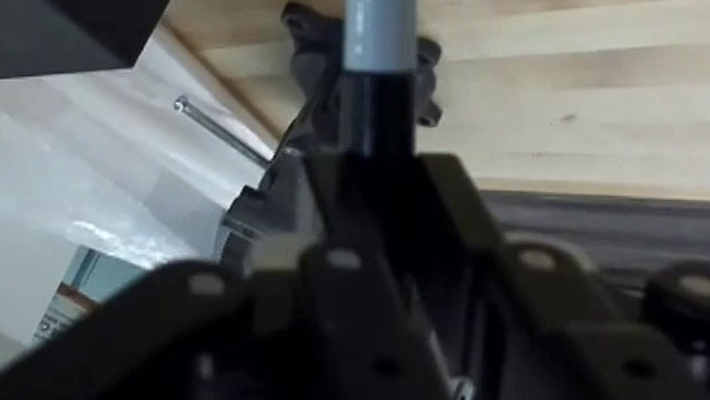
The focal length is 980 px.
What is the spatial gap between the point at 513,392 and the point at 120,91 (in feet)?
2.718

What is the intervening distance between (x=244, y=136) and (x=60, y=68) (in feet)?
1.091

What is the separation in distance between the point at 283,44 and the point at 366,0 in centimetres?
64.2

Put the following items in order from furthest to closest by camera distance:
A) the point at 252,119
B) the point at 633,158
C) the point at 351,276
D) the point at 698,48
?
1. the point at 252,119
2. the point at 633,158
3. the point at 698,48
4. the point at 351,276

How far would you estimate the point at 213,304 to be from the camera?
11.6cm

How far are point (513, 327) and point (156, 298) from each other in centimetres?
4.3

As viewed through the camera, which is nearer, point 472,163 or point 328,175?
point 328,175

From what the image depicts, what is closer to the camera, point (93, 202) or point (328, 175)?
point (328, 175)

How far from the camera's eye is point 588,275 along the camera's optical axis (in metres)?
0.132

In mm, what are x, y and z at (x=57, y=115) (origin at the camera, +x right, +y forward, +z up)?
(-304, 966, 86)

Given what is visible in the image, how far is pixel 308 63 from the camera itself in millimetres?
737

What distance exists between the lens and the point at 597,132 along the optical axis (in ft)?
2.414

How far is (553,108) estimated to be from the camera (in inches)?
28.67

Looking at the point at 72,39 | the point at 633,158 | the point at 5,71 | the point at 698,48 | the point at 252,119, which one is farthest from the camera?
the point at 252,119

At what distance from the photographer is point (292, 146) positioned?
2.262ft

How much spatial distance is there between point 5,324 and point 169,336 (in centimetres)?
119.3

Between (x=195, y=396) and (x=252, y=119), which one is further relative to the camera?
(x=252, y=119)

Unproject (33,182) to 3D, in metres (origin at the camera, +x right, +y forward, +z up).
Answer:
(-0.343, 1.011, 0.018)

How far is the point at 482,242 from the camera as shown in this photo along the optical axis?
0.141m

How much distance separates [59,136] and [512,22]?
20.86 inches

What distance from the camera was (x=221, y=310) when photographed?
0.115 metres

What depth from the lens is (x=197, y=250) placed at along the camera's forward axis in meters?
1.113

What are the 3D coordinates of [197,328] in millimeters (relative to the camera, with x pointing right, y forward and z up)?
(-18, 111, -15)
